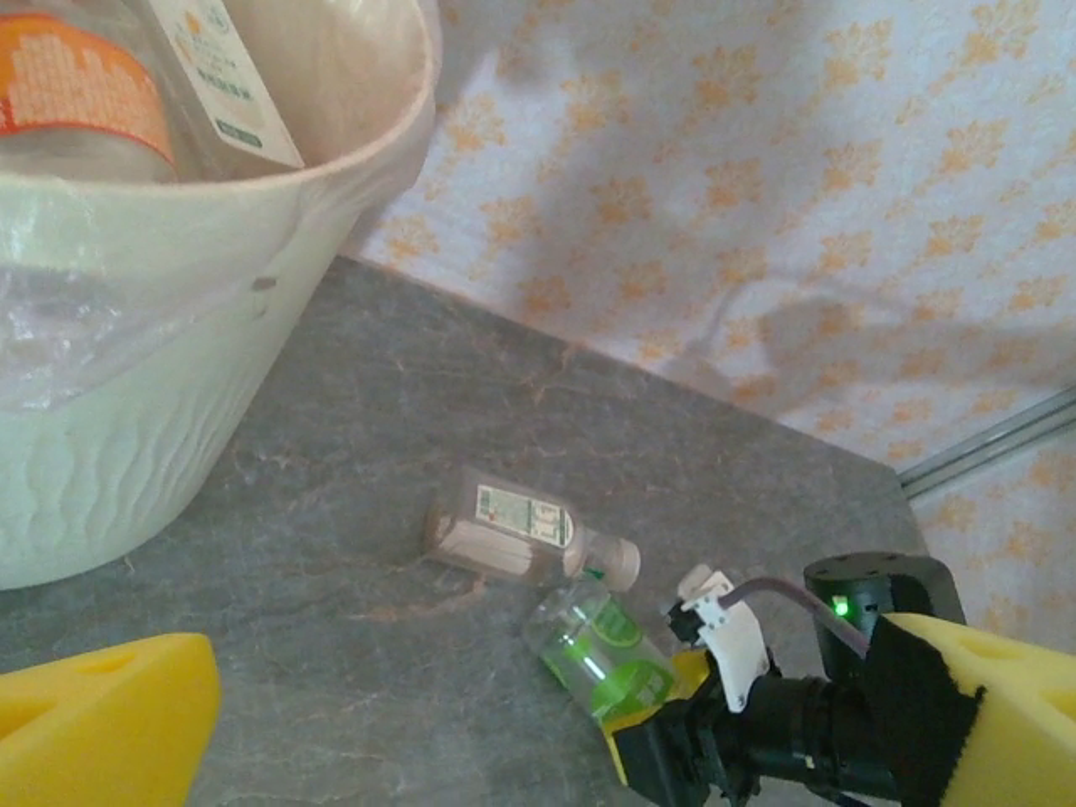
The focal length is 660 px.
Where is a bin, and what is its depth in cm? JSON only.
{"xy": [174, 290], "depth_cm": 17.3}
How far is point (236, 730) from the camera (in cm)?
35.5
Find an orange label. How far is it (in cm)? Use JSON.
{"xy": [64, 76], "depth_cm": 18.1}
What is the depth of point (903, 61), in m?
0.473
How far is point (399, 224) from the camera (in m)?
0.575
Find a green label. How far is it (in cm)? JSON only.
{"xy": [641, 685], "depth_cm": 44.0}
